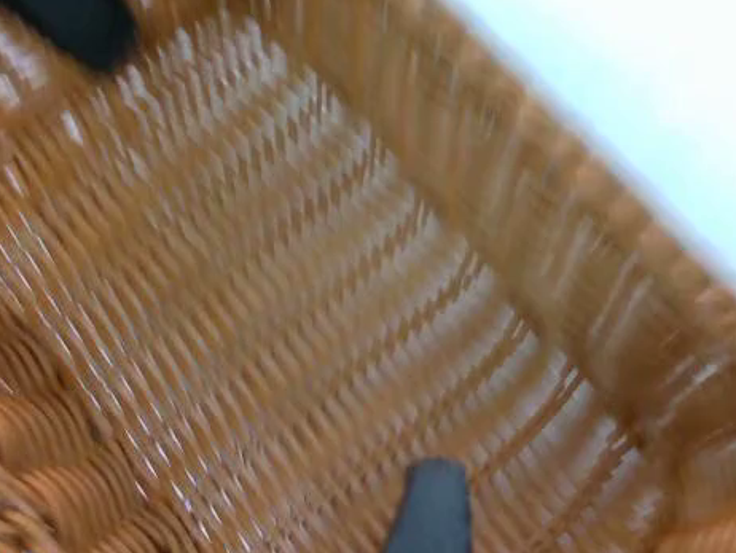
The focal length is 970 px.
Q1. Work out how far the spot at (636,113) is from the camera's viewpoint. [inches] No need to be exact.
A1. Estimated at 18 in.

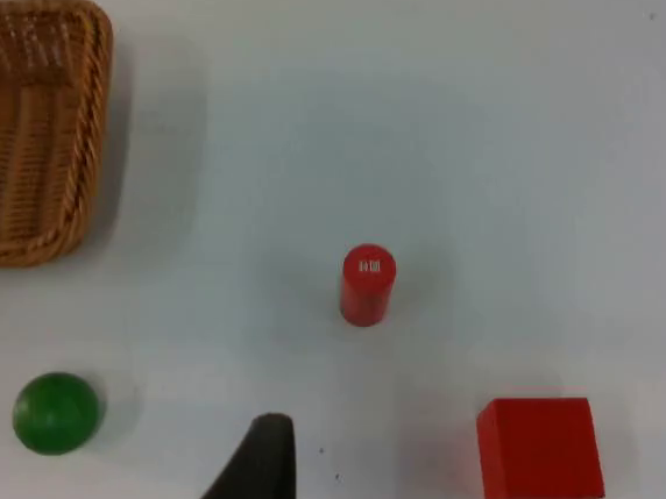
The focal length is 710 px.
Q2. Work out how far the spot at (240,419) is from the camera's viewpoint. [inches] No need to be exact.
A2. Estimated at 16 in.

